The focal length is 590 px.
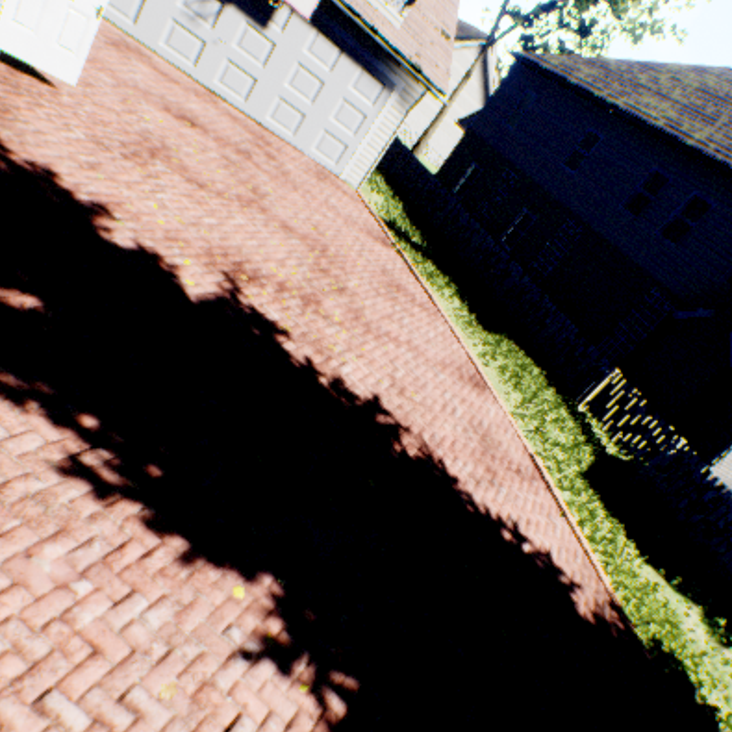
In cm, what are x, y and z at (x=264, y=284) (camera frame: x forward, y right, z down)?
(906, -149, -114)

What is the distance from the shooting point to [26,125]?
26.7 feet

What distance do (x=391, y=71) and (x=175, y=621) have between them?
643 inches

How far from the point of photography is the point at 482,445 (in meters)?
9.90

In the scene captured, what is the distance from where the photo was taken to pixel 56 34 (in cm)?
906

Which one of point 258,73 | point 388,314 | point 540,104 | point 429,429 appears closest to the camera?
point 429,429

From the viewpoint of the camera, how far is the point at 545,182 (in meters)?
24.2

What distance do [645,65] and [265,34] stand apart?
18047 mm

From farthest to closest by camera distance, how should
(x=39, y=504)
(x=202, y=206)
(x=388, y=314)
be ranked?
(x=388, y=314) > (x=202, y=206) > (x=39, y=504)

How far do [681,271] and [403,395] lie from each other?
1298 centimetres

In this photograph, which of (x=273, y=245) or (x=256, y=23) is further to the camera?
(x=256, y=23)

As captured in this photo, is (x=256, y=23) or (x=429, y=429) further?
(x=256, y=23)

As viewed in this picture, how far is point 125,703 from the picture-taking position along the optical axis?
356 cm

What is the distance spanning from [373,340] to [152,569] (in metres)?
6.38

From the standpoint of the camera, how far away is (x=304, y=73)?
16657 millimetres

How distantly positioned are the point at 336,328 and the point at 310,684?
5934 millimetres

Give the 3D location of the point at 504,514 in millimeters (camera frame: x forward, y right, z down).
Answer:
(8606, 2096, 2251)

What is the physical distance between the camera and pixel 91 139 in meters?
9.05

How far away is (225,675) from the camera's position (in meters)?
4.09

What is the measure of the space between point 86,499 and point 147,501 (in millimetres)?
478

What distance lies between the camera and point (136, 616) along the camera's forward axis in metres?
4.02

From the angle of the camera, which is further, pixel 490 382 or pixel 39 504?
pixel 490 382

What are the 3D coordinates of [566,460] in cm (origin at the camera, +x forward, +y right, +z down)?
(1201, 417, 200)
